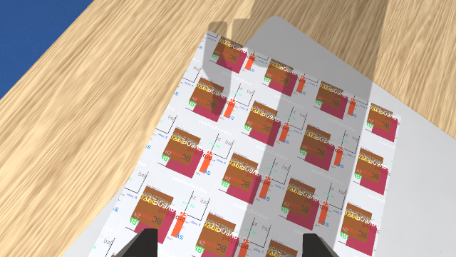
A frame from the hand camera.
how far left-right is pixel <186, 251> relative to the hand
Measure in cm.
left 3.4 cm
What left-right shift would put the TCP in line with the sheet of paper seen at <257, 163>? Measure in cm.
right 2.3 cm
you're the gripper. is pixel <142, 159> less than 6 cm from your fingertips? Write 1 for yes and 0 for no.
0
